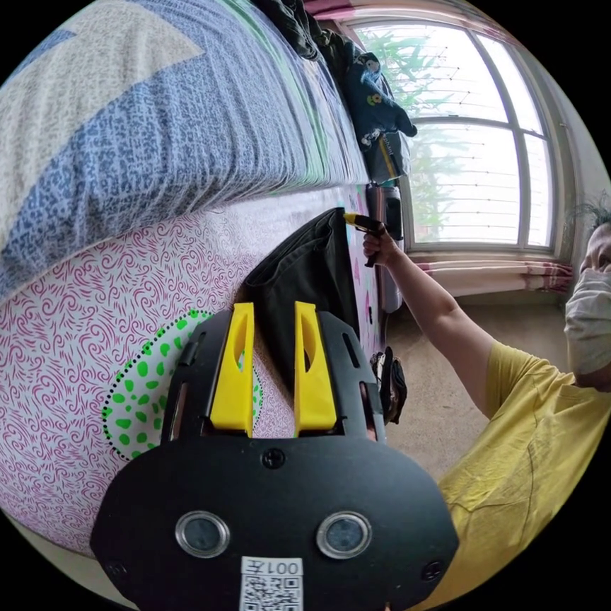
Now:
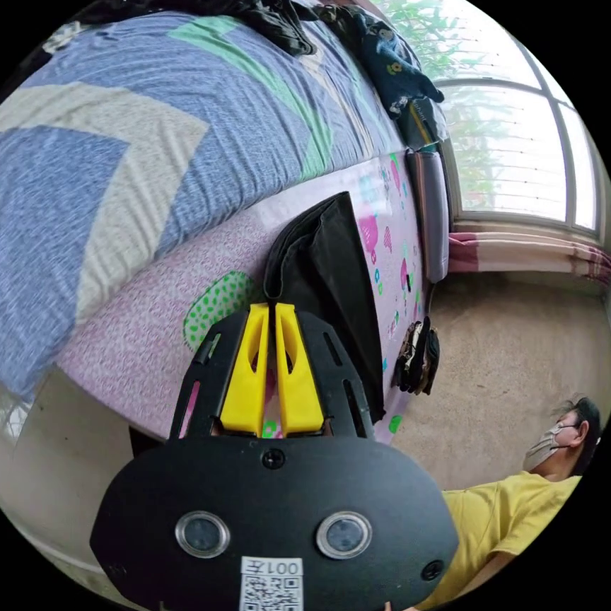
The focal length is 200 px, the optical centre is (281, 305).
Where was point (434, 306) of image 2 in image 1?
[389, 336]
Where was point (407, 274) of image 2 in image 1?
[369, 306]
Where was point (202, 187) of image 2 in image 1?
[163, 116]
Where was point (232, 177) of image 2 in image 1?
[223, 126]
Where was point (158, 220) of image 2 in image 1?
[37, 158]
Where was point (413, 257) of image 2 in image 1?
[372, 289]
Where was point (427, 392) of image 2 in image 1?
[396, 422]
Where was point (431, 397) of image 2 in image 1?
[399, 425]
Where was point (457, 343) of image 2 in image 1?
[417, 369]
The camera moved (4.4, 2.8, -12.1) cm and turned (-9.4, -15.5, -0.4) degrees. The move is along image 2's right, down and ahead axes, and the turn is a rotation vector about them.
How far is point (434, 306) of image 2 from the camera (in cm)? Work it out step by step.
In image 1: (389, 336)
Lens distortion: too large to triangulate
Estimated depth ≈ 161.3 cm
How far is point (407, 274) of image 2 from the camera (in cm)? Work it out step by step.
In image 1: (369, 306)
Lens distortion: too large to triangulate
Estimated depth ≈ 99.2 cm
